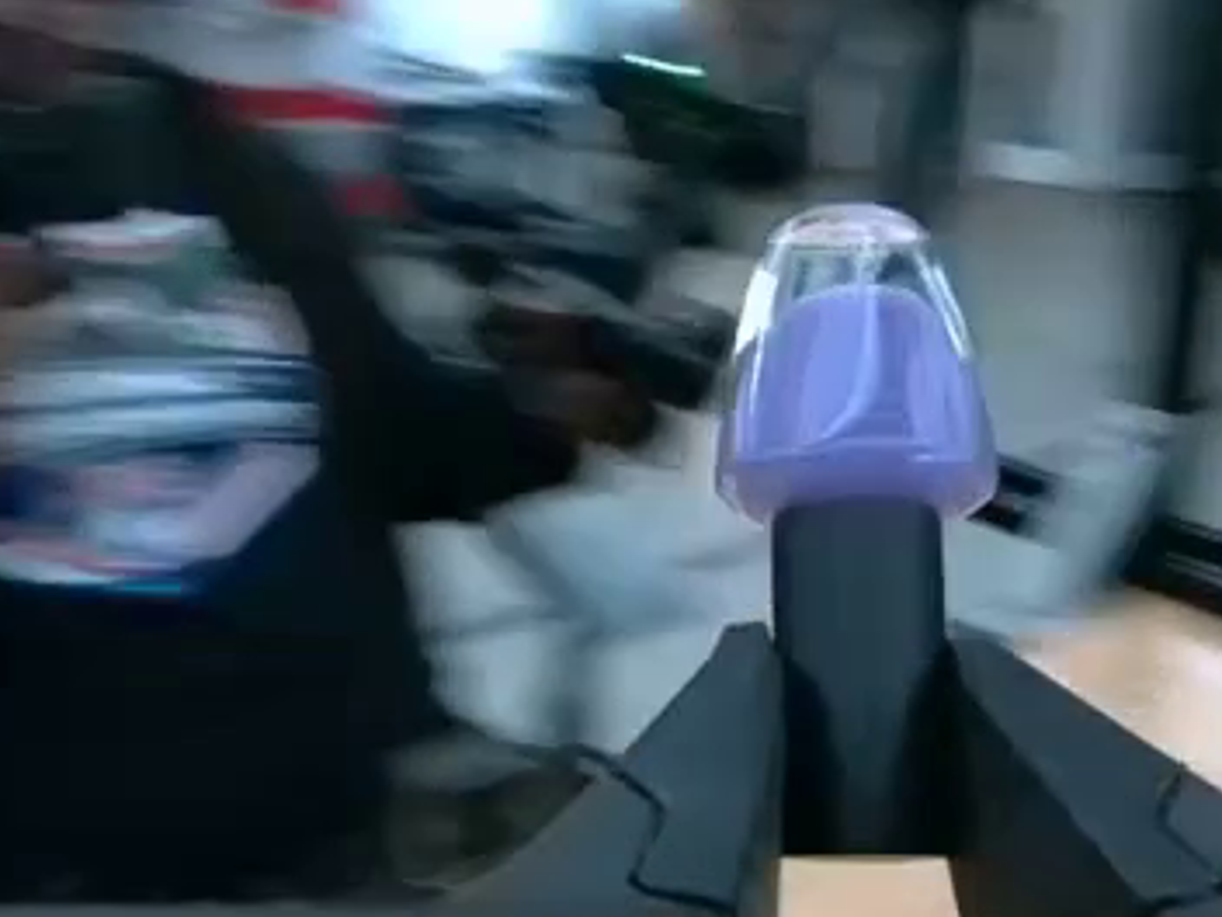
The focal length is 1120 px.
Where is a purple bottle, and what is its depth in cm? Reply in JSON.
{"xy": [855, 422], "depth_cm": 10.0}
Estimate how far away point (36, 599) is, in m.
0.437
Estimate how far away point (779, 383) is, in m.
0.104
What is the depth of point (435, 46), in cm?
347.2
